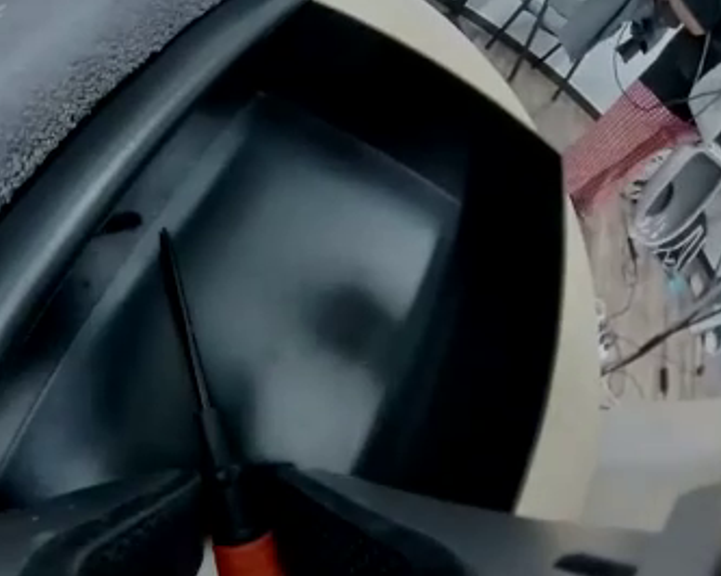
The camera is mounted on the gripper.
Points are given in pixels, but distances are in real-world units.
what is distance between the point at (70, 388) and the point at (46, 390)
9 millimeters.
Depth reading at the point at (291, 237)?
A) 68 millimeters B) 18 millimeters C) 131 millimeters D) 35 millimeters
C)
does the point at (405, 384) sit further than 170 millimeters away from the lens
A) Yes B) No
B)
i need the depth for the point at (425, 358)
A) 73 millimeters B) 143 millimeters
B)
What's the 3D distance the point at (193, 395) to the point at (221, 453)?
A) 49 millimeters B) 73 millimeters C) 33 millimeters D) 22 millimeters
D)
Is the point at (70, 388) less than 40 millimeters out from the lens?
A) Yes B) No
B)
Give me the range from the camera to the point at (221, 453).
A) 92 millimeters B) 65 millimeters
A)
